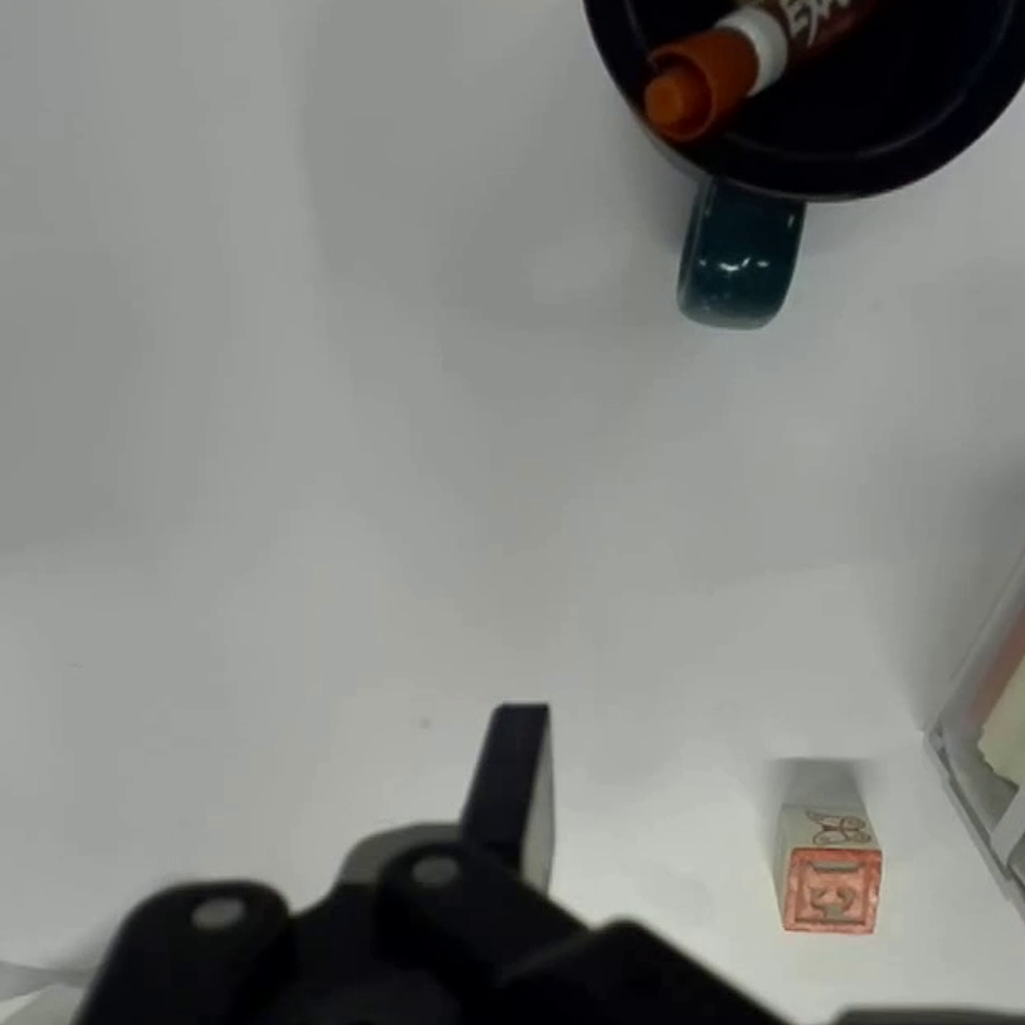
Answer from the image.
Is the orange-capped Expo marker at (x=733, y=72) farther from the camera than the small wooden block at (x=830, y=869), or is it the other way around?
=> the small wooden block
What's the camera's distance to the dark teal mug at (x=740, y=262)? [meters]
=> around 0.290m
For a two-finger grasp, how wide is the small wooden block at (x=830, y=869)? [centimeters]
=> around 3.3cm
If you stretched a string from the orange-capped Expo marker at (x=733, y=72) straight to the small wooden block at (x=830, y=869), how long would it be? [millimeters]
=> around 244mm
